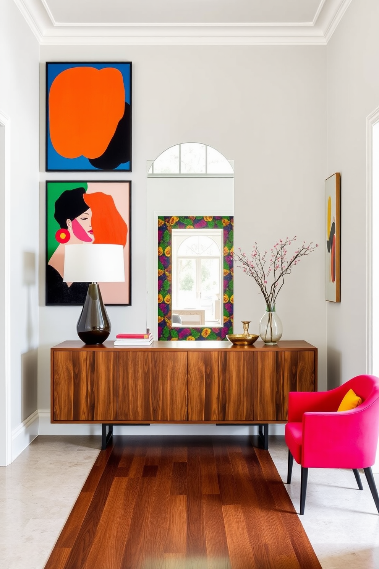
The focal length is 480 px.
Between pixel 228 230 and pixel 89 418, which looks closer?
pixel 89 418

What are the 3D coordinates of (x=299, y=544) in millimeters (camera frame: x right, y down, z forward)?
(509, 1201, 2197)

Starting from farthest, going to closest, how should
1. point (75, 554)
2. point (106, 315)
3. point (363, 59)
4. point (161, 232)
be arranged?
1. point (161, 232)
2. point (106, 315)
3. point (363, 59)
4. point (75, 554)

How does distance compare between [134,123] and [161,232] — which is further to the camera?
[161,232]

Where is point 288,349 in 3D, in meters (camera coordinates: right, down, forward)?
(0.70, 0.46, 3.38)

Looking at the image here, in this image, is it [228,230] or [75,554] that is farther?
[228,230]

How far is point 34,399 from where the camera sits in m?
3.76

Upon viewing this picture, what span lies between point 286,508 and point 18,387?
2.00 metres

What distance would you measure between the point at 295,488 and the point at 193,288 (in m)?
2.79

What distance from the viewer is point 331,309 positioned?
12.1 feet

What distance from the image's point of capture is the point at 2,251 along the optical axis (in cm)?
314

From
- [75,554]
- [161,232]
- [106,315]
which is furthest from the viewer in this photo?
[161,232]

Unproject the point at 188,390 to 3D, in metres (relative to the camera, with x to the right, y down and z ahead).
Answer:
(-0.01, 0.75, 3.37)

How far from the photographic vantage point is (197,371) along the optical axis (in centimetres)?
336

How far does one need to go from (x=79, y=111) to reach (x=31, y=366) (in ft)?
6.67

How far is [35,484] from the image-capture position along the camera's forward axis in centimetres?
286

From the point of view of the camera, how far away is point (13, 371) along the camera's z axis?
10.9ft

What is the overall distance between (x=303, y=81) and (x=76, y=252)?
7.36 feet

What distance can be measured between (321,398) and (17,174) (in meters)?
2.53

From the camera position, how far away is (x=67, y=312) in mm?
3816

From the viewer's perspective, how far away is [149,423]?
11.1ft

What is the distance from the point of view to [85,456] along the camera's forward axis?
10.9 ft

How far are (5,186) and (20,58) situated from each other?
3.23 ft
